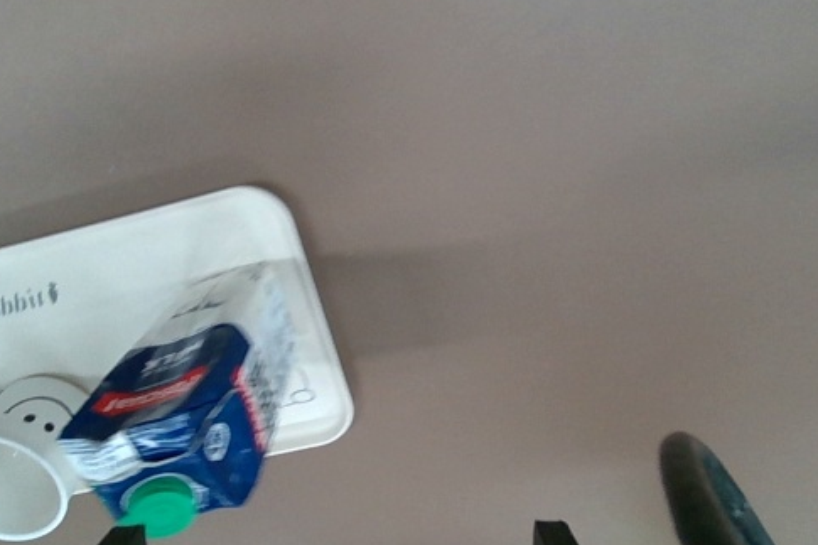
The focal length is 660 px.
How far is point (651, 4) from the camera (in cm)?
40.1
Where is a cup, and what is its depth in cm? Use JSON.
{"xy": [5, 481], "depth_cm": 49.6}
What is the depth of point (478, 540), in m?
0.593
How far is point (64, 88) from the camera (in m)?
0.426
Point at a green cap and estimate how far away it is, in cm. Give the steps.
Position in the image: (164, 503)
Endpoints: (131, 492), (191, 520)
Size in pixels = √((191 - 131)² + (520 - 492)²) = 66 px
True size ≈ 3.0 cm
Depth = focal length · true size / size in pixels = 660 · 3.0 / 66 = 30.0 cm
